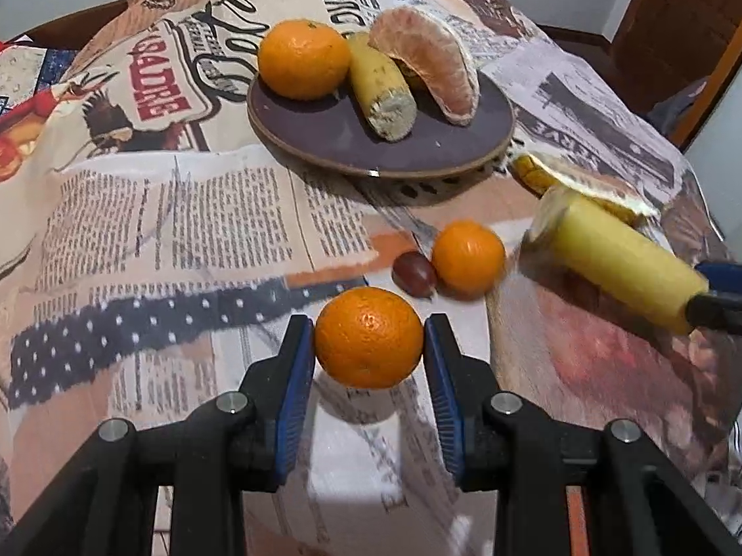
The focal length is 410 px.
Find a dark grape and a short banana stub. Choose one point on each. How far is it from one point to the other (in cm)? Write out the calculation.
Dark grape: pixel (414, 271), depth ~ 19.6 cm
Short banana stub: pixel (381, 87), depth ~ 25.3 cm
Difference across the image ~ 11.3 cm
Depth difference = 25.3 - 19.6 = 5.7 cm
Total distance = sqrt(difference across the image**2 + depth difference**2) = sqrt(11.3**2 + 5.7**2) = 12.7 cm
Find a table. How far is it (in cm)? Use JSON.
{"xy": [121, 222], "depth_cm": 19.0}
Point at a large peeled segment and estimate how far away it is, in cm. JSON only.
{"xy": [430, 64], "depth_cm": 27.1}
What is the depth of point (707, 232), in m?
0.287
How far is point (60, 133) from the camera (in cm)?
22.6
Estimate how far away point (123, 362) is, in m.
0.144
